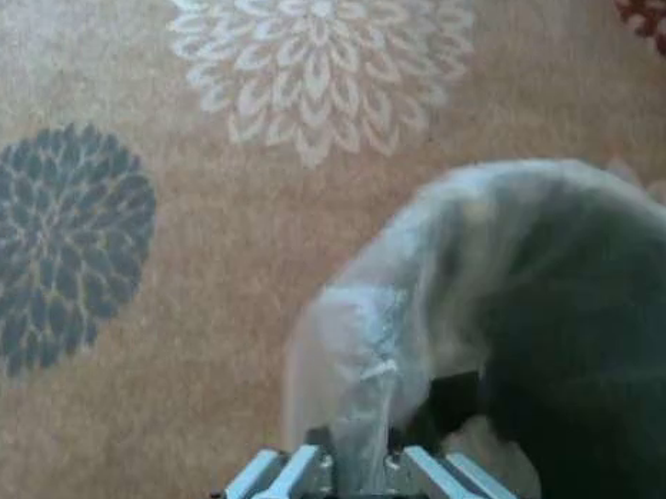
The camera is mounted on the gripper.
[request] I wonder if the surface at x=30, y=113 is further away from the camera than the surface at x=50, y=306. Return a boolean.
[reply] true
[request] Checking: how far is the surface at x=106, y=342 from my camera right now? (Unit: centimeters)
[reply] 50.5
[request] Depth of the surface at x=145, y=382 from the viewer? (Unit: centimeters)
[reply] 48.8
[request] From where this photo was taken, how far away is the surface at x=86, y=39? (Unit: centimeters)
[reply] 70.7
